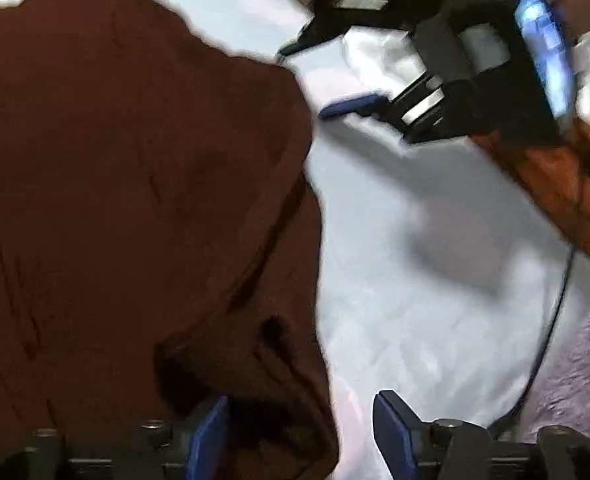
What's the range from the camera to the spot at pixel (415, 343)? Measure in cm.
Somewhere near 26.3 centimetres.
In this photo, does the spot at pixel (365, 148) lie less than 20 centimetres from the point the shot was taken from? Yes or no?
No
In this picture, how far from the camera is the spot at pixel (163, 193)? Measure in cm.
26.0 centimetres or so.
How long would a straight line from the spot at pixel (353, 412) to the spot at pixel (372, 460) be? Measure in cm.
That's roughly 2.5 centimetres.
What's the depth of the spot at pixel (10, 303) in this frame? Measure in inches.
Looks like 7.6 inches.
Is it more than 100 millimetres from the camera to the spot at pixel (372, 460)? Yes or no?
Yes
